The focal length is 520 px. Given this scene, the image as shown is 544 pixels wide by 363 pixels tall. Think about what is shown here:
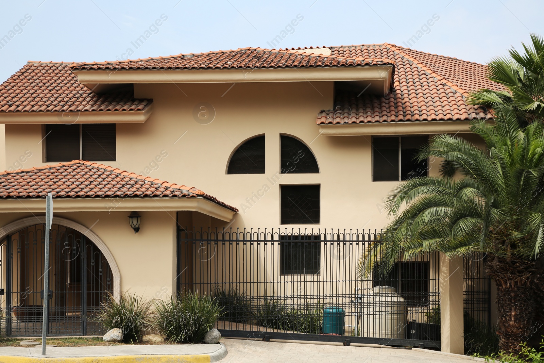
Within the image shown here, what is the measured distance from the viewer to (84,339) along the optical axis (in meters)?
10.9

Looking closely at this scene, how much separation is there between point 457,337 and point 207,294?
19.5ft

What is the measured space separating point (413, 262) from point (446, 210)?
341cm

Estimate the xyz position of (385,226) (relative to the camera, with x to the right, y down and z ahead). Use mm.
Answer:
(3163, 1265, 14625)

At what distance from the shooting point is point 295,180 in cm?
1493

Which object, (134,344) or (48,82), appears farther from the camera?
(48,82)

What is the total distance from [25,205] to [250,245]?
5.24 m

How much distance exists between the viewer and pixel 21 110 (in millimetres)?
14586

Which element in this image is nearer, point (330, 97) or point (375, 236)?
point (375, 236)

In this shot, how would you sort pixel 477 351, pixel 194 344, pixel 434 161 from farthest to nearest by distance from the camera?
pixel 434 161
pixel 477 351
pixel 194 344

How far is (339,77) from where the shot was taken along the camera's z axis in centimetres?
1439

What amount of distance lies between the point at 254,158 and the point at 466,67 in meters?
10.1

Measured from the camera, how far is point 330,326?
12.9 meters

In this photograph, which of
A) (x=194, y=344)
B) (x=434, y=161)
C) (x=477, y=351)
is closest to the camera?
(x=194, y=344)

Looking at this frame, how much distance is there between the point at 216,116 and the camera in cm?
1521

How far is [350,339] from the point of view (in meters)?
12.3

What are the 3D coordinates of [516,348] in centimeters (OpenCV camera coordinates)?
(518, 354, 1108)

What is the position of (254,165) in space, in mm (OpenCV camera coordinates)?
(-500, -465, 15211)

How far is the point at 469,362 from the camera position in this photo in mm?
11062

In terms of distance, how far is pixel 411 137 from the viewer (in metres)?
14.9

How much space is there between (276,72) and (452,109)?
496cm

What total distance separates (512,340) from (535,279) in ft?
4.59

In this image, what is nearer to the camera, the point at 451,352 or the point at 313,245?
the point at 451,352
